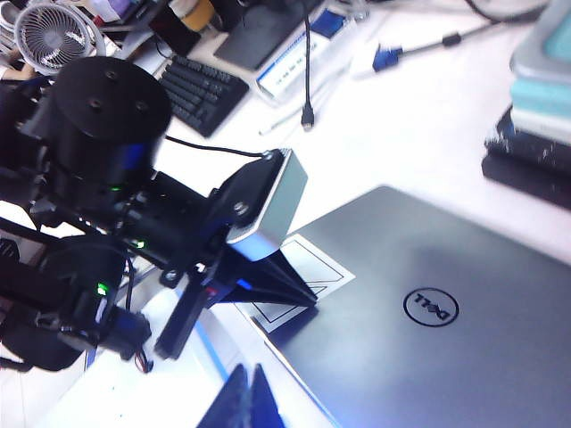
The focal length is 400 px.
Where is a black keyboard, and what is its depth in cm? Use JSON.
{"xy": [202, 89], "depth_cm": 86.8}
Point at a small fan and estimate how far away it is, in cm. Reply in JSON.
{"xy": [53, 37], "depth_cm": 111.4}
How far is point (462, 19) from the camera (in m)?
0.574
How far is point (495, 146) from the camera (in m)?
0.393
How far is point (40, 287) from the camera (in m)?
0.478
